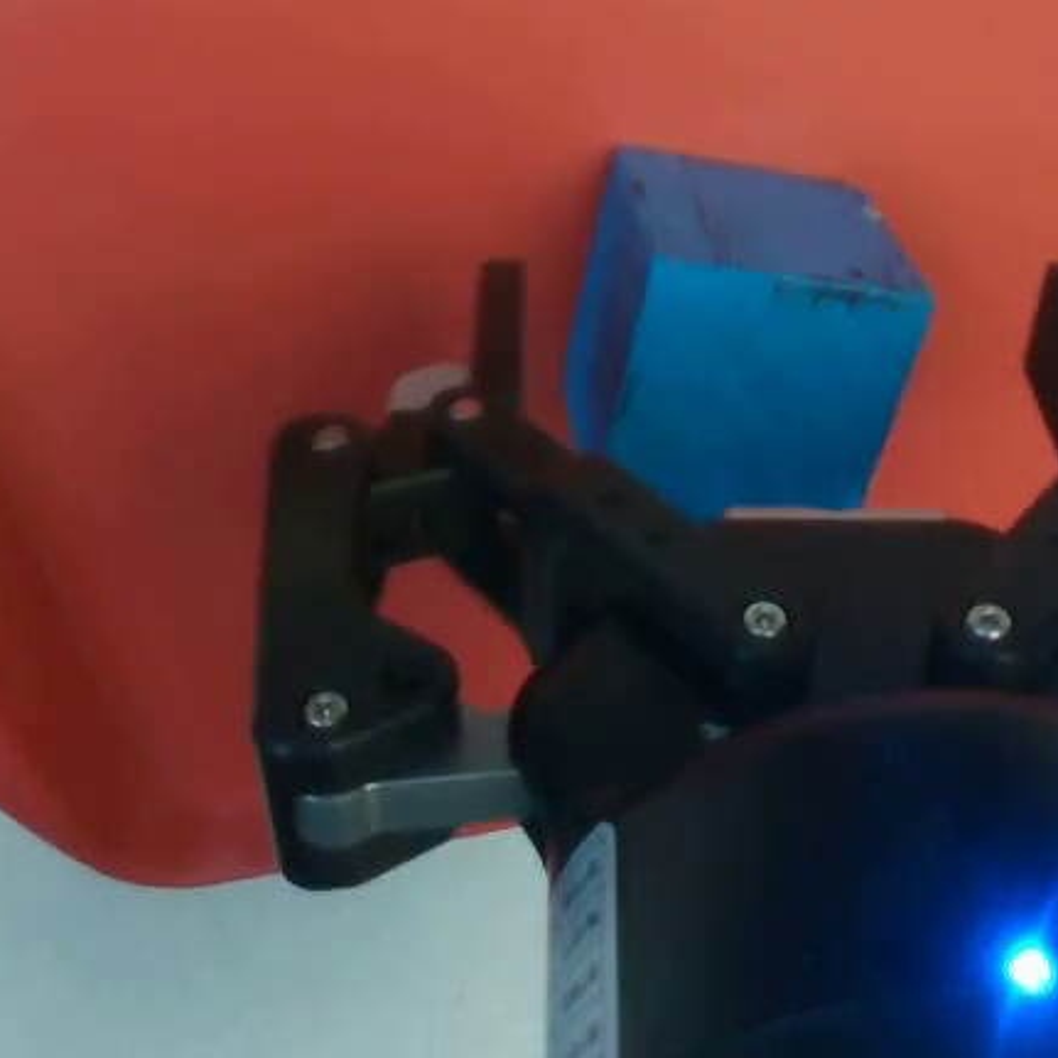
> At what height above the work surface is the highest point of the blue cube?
About 57 mm.
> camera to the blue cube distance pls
About 238 mm.
